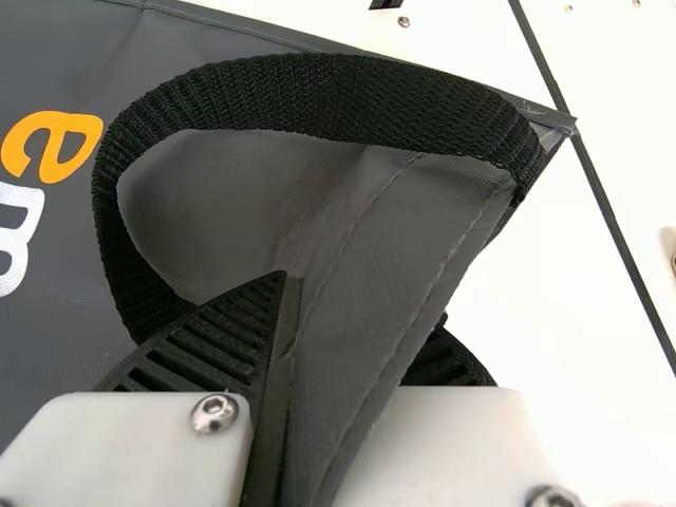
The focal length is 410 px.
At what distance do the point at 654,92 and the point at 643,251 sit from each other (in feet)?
0.760

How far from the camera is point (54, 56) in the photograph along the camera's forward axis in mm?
317

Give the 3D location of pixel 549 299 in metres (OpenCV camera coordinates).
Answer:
(0.218, 0.054, 0.421)

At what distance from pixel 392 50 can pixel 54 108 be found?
1.029ft

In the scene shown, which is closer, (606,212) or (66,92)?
(66,92)

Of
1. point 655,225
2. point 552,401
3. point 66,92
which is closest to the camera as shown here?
point 66,92

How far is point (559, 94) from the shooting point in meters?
0.490

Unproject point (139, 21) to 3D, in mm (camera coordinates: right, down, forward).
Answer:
(-167, -190, 344)

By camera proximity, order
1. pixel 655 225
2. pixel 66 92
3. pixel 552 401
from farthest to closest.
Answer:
pixel 655 225
pixel 552 401
pixel 66 92

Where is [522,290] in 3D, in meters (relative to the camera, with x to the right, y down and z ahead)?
(0.185, 0.044, 0.413)

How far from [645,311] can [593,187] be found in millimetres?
150

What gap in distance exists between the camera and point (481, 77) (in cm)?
45.9

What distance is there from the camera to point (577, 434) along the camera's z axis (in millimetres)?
397

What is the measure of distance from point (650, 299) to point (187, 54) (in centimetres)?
54.1

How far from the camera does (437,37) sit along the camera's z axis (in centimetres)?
45.2

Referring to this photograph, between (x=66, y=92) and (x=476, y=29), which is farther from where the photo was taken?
(x=476, y=29)

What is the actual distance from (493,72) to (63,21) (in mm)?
419

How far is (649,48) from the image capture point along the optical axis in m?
0.564

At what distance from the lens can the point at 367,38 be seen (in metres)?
0.422

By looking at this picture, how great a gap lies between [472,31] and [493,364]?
369 mm

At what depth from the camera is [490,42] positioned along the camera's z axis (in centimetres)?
47.5

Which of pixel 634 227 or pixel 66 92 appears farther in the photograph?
pixel 634 227

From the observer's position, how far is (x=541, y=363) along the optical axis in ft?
1.317
